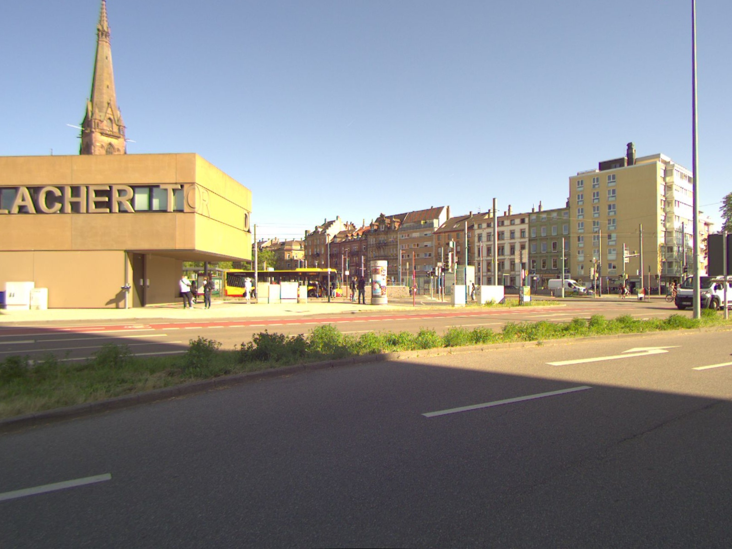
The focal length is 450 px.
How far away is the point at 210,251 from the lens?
25259mm

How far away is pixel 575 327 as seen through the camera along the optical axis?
41.5 feet

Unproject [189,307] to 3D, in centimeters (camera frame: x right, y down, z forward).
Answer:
(-867, 154, 2213)

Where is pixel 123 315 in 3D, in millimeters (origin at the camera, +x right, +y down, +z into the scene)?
(-9594, 1568, 17840)

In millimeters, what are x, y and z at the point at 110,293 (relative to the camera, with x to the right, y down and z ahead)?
(-12773, 948, 22573)

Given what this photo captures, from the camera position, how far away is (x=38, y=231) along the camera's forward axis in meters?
22.8

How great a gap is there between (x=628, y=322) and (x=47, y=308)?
73.6ft

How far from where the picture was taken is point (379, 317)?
710 inches

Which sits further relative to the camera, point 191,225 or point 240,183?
point 240,183

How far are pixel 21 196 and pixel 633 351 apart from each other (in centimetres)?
3200

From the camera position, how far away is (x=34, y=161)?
22.9m

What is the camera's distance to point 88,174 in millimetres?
22751

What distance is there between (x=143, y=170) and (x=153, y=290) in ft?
21.6

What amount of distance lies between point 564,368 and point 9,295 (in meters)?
25.7

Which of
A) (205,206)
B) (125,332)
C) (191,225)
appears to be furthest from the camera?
(205,206)

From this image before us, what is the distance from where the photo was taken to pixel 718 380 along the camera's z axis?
6.79m

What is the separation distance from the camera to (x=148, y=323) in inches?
565

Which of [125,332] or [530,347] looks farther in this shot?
[125,332]

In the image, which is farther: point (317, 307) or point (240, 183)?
point (240, 183)

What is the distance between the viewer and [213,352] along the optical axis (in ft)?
27.0

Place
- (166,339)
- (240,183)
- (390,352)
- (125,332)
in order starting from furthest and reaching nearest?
(240,183)
(125,332)
(166,339)
(390,352)

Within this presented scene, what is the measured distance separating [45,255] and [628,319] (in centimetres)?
2604

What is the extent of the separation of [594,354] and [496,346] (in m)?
1.86
